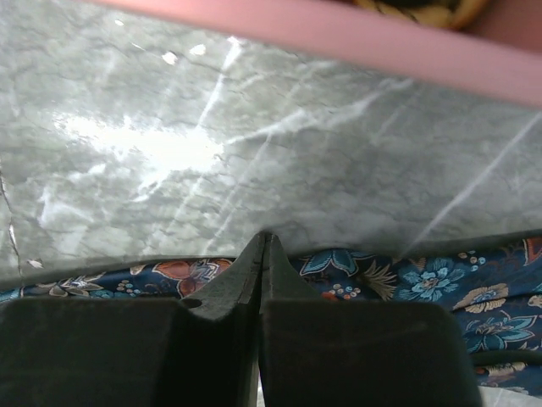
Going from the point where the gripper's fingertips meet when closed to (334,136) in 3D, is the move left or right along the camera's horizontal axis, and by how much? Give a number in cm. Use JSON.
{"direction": "right", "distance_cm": 2.7}

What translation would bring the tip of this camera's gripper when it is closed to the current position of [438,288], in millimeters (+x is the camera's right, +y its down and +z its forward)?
(78, 21, 1)

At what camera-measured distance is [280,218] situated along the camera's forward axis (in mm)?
145

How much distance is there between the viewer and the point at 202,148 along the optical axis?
0.132 metres

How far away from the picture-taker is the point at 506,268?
145mm

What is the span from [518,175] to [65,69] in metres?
0.179

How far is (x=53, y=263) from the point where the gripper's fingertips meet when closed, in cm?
10.5

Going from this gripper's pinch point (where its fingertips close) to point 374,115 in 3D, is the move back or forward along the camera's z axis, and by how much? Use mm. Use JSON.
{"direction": "back", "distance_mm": 25}

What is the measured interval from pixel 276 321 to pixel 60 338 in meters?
0.021

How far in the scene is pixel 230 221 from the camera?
5.78 inches

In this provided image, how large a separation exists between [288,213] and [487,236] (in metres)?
0.089

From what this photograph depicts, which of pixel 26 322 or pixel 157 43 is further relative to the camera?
pixel 157 43

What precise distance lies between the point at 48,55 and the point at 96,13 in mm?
24

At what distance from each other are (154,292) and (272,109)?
0.103m

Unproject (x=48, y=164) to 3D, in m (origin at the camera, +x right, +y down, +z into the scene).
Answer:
(-0.095, -0.016, 0.137)

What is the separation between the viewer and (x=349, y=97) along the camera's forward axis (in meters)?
0.121

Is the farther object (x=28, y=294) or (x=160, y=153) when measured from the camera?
(x=28, y=294)

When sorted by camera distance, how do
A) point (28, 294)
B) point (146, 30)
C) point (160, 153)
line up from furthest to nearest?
point (28, 294), point (160, 153), point (146, 30)

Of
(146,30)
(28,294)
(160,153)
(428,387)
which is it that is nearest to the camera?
(428,387)

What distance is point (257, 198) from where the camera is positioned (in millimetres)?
141

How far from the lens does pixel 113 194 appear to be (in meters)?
0.142

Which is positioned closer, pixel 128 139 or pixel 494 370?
pixel 128 139

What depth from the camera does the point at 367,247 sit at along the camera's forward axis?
0.151 metres

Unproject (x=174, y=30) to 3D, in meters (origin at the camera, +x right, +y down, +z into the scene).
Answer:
(-0.035, -0.059, 0.113)

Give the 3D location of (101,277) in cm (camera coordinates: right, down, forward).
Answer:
(-8.4, 3.6, 15.7)

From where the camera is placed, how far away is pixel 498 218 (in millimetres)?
142

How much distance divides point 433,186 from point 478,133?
1.02 inches
